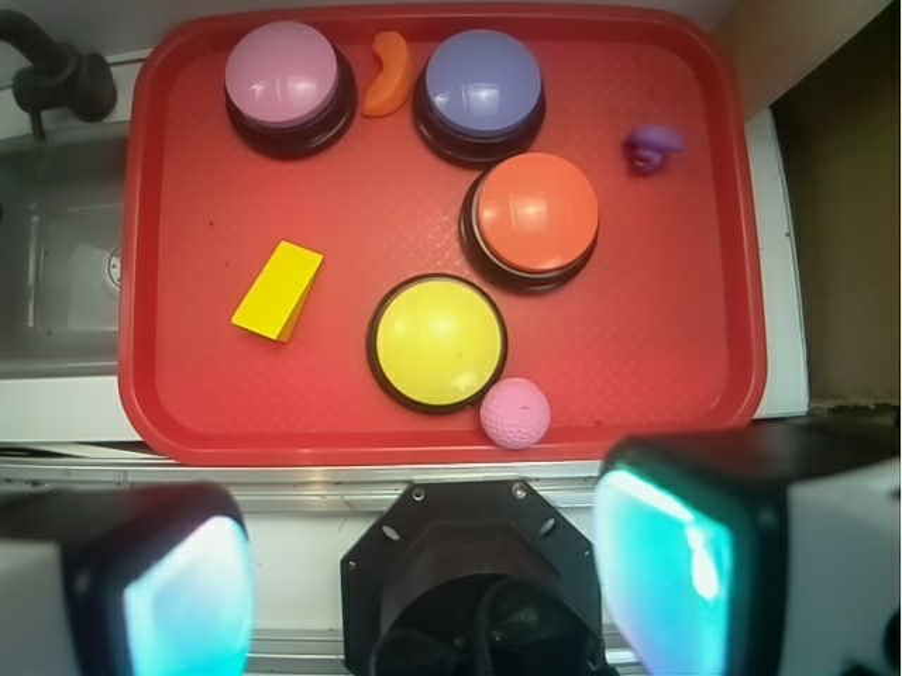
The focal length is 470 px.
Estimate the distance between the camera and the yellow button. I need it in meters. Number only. 0.264
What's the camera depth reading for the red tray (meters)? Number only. 0.297
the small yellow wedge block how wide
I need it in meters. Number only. 0.033
